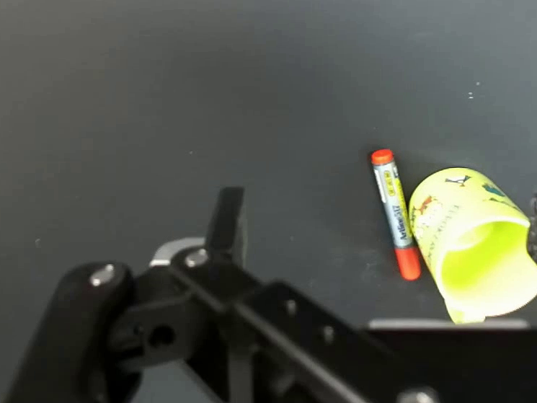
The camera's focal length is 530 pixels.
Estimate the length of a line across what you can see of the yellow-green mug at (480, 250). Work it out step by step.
Real size ≈ 12.4 cm
Edge pixels: (445, 169), (508, 312)
Apparent size = √((508 - 445)² + (312 - 169)²) = 156 px
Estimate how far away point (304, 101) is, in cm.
44.3
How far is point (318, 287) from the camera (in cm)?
50.6
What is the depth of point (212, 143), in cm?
45.3
